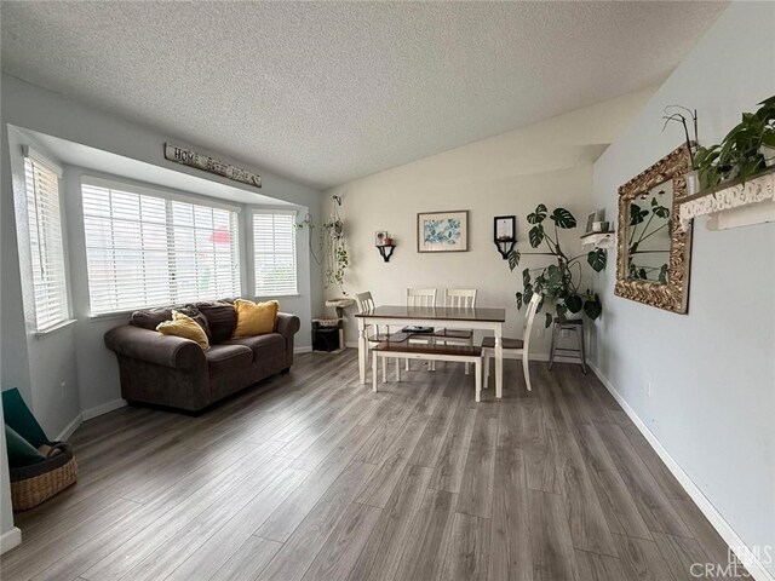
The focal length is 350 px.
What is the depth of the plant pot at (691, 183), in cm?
165.2
